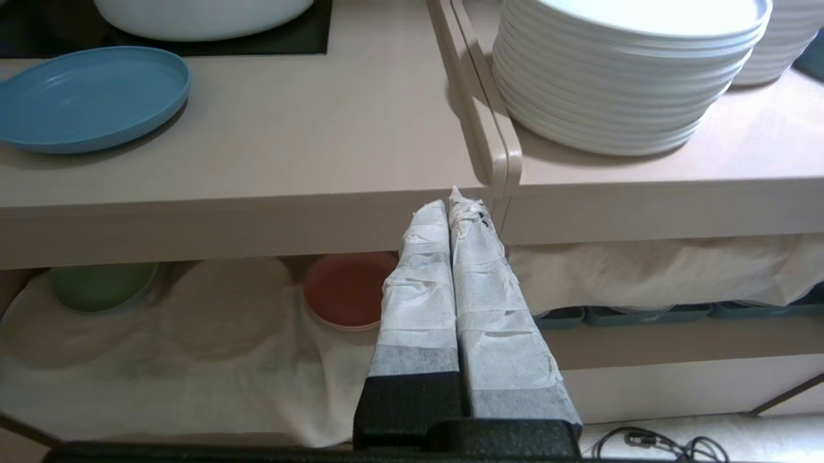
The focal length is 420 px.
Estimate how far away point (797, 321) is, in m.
0.829
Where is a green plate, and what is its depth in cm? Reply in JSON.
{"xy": [103, 286], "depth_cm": 77.5}
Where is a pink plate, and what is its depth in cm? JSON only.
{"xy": [347, 289], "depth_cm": 77.7}
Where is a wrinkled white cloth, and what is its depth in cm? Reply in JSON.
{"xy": [161, 386], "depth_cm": 69.9}
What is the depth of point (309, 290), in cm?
75.1
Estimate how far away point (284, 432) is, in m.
0.777
